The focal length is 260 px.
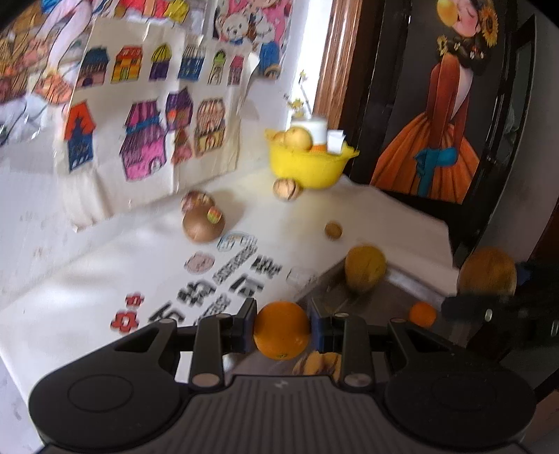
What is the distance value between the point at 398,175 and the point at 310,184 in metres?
0.566

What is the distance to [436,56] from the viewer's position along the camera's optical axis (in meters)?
0.644

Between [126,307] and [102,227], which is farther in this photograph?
[102,227]

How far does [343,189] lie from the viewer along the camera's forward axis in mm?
611

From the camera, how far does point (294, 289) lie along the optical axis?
1.022ft

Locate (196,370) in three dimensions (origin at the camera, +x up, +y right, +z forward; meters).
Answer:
(-0.036, -0.024, 0.064)

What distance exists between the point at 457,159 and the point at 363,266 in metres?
1.005

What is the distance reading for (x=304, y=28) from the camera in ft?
1.668

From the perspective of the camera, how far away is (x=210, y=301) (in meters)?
0.273

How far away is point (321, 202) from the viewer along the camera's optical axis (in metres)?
0.529

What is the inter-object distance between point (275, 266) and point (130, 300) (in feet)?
0.617

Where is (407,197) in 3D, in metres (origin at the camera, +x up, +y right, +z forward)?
(0.188, 0.531, 0.995)

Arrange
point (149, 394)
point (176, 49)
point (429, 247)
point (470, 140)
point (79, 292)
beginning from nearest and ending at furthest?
point (149, 394)
point (79, 292)
point (176, 49)
point (429, 247)
point (470, 140)

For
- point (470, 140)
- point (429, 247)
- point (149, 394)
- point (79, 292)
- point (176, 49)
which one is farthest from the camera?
point (470, 140)

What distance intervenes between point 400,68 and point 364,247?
0.759 metres

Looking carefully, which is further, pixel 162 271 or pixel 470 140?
pixel 470 140

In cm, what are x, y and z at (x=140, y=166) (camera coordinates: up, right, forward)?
(10.8, -20.1, 32.0)

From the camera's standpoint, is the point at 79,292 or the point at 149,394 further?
the point at 79,292

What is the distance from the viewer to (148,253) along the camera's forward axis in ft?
1.027

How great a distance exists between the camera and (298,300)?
0.914 ft

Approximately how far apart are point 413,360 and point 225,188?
19.59 inches

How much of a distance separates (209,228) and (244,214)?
0.380 feet

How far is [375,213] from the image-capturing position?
533 millimetres
